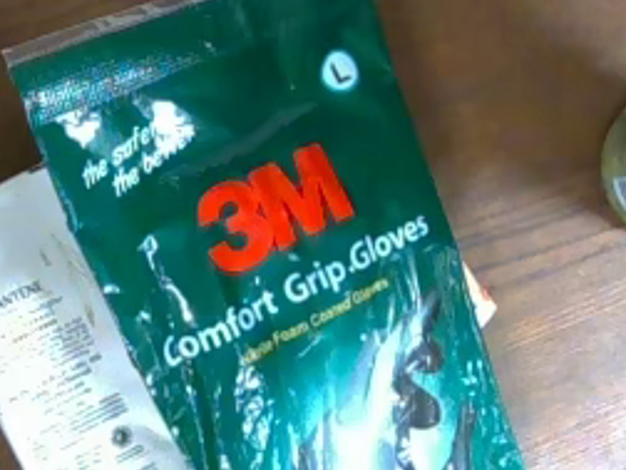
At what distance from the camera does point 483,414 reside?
1.084 feet

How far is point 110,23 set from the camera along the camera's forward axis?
0.244 meters

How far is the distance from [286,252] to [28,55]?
0.107 metres

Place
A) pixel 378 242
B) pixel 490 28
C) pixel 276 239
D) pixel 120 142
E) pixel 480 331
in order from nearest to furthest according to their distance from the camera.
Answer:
pixel 120 142 → pixel 276 239 → pixel 378 242 → pixel 480 331 → pixel 490 28

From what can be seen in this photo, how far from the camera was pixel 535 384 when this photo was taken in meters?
0.374

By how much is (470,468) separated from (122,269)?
161 millimetres

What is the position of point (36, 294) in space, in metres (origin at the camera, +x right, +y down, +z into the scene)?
(-0.100, 0.022, 0.281)

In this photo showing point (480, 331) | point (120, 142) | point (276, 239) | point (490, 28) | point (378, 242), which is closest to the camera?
point (120, 142)

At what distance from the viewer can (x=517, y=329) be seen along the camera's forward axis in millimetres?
372

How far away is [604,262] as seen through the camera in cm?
38.5

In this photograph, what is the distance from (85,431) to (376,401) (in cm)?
10.5

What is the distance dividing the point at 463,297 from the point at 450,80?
0.327 ft

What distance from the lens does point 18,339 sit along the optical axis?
0.916 ft

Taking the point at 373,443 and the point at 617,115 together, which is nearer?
the point at 373,443

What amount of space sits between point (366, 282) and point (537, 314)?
4.48 inches

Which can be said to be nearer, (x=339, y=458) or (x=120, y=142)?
(x=120, y=142)

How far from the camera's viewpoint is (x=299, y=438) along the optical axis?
0.283m

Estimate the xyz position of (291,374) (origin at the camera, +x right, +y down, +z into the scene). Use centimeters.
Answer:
(-0.8, 4.8, 28.0)

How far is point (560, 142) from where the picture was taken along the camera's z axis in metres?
0.379

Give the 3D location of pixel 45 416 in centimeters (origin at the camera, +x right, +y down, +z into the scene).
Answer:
(-9.5, 6.5, 28.0)

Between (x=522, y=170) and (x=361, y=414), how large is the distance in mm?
143

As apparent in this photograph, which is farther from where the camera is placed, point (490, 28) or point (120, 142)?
point (490, 28)

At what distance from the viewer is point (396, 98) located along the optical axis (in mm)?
307
